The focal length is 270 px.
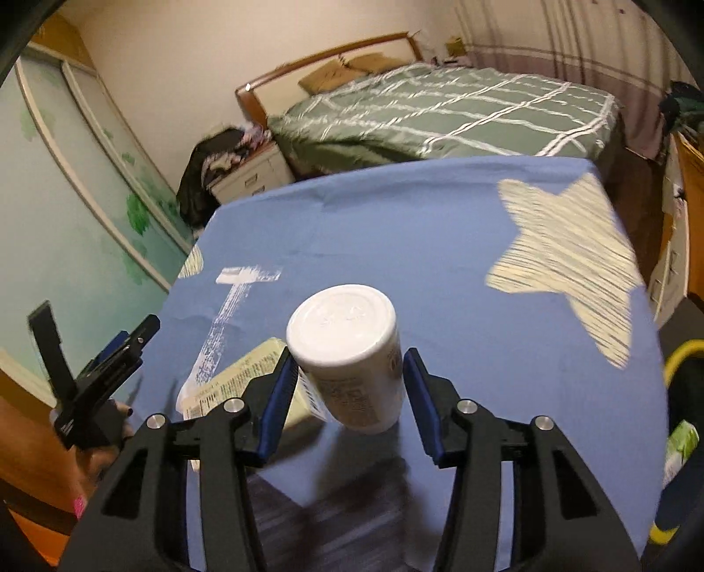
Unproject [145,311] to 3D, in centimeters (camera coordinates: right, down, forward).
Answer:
(-65.2, 7.5, 68.6)

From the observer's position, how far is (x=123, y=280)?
0.637m

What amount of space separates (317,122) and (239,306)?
153.5 centimetres

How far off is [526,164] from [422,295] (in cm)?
22.6

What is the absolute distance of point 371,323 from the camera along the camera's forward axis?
9.8 cm

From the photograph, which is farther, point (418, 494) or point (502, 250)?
point (502, 250)

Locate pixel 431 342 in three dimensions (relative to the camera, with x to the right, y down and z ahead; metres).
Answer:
(0.063, 0.041, 0.198)

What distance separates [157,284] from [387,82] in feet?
6.712

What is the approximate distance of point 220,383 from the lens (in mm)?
200

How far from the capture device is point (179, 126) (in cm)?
158.5

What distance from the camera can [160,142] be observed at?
1.573 meters

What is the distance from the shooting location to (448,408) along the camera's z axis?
73 mm

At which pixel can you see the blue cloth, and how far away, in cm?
(440, 273), 23.3 cm

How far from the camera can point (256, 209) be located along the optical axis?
41.7 centimetres

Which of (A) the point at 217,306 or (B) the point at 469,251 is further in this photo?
(A) the point at 217,306

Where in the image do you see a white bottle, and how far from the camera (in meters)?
(352, 357), 0.089 meters

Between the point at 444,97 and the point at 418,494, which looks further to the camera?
the point at 444,97

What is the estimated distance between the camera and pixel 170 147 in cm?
164.3

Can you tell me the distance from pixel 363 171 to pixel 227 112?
215.9cm
